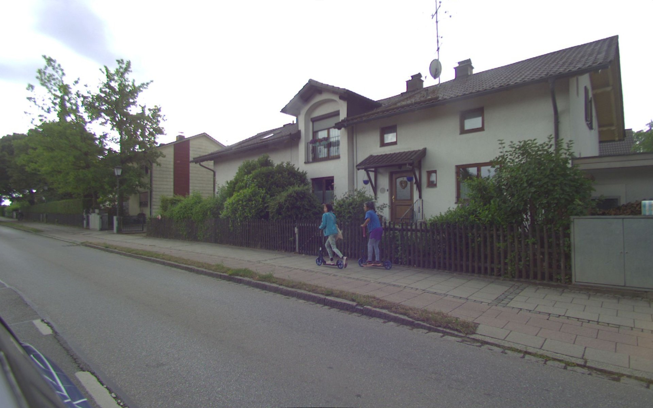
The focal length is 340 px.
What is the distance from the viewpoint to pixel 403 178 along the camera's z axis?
12996 mm

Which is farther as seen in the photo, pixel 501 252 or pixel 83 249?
pixel 83 249

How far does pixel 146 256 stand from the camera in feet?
34.0

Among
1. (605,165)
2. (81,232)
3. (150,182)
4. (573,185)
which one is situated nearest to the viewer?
(573,185)

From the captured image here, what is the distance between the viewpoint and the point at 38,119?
87.2ft

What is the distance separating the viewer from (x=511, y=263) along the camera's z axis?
22.1ft

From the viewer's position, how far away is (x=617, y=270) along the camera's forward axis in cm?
537

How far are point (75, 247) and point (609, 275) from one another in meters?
18.0

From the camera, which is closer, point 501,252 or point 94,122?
point 501,252

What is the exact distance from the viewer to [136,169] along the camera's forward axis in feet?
87.9

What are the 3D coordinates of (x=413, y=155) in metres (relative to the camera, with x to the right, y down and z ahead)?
(3.21, -1.60, 11.88)

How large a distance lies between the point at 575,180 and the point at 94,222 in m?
28.1

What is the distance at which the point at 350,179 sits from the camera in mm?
14249

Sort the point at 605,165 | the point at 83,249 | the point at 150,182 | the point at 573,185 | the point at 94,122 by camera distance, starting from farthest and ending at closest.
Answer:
the point at 150,182, the point at 94,122, the point at 83,249, the point at 605,165, the point at 573,185

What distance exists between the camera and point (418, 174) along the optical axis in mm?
12381

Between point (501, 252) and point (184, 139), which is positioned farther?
point (184, 139)

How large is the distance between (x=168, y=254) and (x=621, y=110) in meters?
19.2

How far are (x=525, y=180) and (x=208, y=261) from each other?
787cm

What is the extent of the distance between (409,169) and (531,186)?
6485mm

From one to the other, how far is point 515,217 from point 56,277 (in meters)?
9.75

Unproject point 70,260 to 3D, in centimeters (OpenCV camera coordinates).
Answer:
(-767, 171, 1036)

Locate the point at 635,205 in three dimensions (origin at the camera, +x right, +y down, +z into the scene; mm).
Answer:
(8498, 65, 9188)

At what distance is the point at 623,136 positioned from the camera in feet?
52.3
